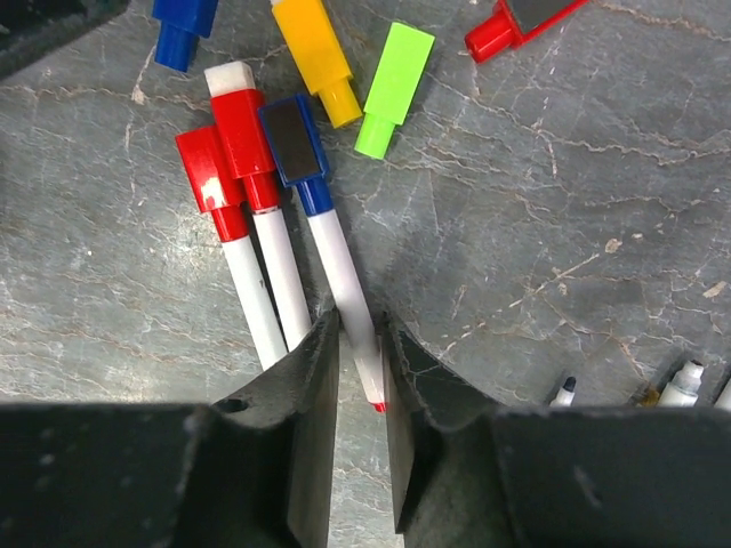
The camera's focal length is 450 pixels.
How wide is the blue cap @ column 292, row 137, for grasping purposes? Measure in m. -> around 0.014 metres
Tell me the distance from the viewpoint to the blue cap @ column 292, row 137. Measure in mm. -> around 125 millimetres
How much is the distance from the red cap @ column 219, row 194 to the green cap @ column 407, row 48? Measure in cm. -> around 6.6 centimetres
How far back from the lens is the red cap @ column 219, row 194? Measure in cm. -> around 13.1 centimetres
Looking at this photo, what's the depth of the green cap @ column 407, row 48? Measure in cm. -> around 11.6 centimetres
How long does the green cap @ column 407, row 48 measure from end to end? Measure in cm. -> around 3.4 centimetres
